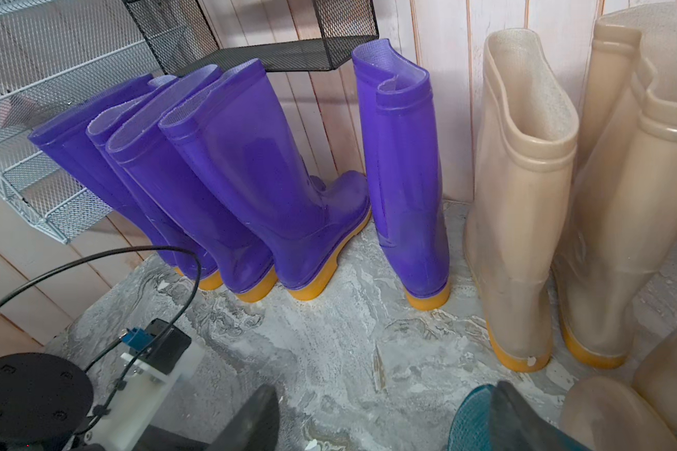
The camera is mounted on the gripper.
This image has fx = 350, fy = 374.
<question>To get to the purple rain boot at [394, 82] in this view, which way must the beige rain boot at [521, 179] slide, left or right?</question>
<answer>left</answer>
<question>Which is it in the photo: is the purple rain boot at [394, 82] up or down from the beige rain boot at [521, 179]?</question>
<answer>up</answer>
